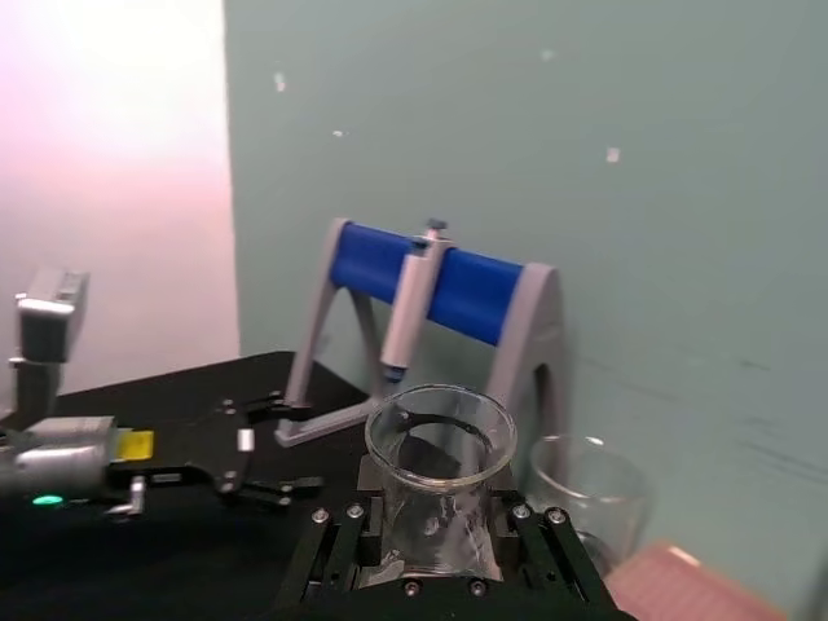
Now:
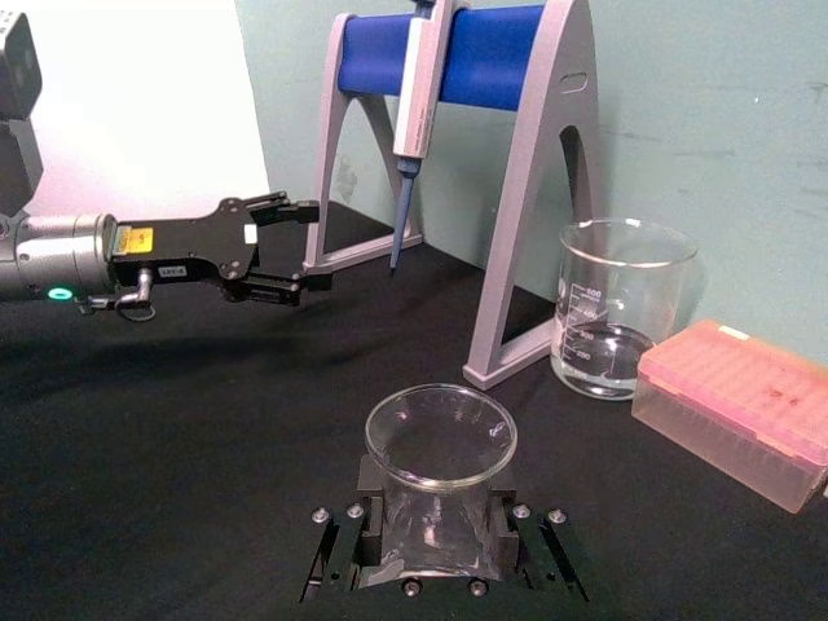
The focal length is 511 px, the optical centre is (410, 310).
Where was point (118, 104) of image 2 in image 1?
[104, 243]
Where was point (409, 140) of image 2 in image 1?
[398, 351]
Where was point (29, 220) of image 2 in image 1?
[32, 429]
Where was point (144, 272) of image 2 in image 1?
[138, 479]
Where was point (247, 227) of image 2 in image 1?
[243, 431]
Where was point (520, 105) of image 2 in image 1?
[500, 342]
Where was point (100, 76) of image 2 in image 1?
[91, 218]
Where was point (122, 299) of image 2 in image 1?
[113, 509]
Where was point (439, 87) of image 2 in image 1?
[427, 311]
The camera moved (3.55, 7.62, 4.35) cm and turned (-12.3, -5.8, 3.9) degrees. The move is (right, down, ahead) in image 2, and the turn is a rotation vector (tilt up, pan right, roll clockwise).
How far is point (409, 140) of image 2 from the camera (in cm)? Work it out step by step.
Match in image 1: (398, 351)
Lens distortion: small
Without the rotation = (398, 351) rotated by (12.3, 5.8, -3.9) degrees = (449, 240)
Disparity in y = 240 - 140 = 100 px
Pixels from centre = 240 - 310 = -70 px
Depth = (focal length * move down - pixels from centre * move ahead) / disparity = (511 * 7.62 - (-70) * 4.35) / 100 = (3893.82 - (-304.5)) / 100 = 4198.32 / 100 = 42.0 cm
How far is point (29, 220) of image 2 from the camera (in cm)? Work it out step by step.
Match in image 1: (32, 429)
Lens distortion: small
Without the rotation = (32, 429) rotated by (12.3, 5.8, -3.9) degrees = (121, 335)
Disparity in y = 335 - 220 = 115 px
Pixels from centre = 335 - 310 = 25 px
Depth = (focal length * move down - pixels from centre * move ahead) / disparity = (511 * 7.62 - 25 * 4.35) / 115 = (3893.82 - 108.75) / 115 = 3785.07 / 115 = 32.9 cm
